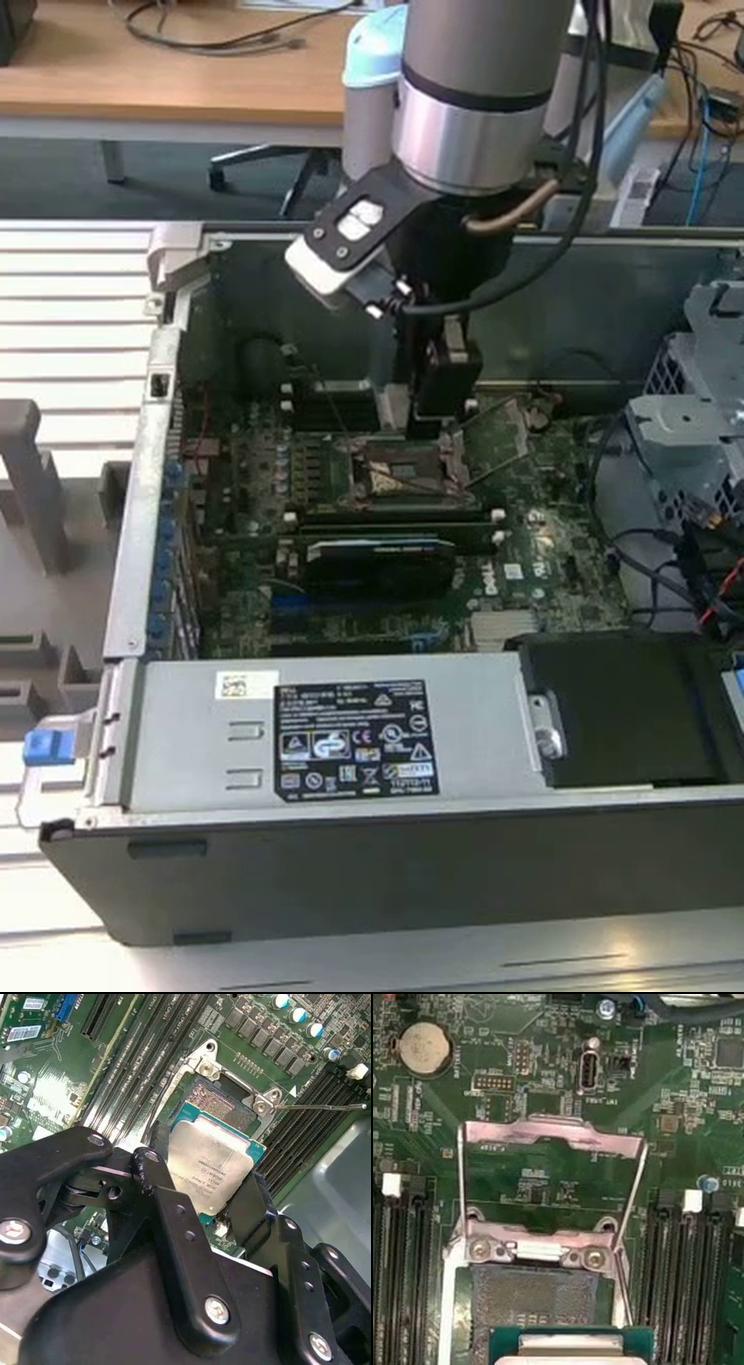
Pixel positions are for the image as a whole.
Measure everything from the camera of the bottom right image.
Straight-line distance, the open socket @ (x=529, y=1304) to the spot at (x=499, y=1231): 33mm.
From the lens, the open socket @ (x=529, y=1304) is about 227mm away.
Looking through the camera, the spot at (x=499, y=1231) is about 223mm away.
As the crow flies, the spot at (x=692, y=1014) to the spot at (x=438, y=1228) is 132mm.
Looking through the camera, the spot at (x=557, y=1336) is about 151mm away.
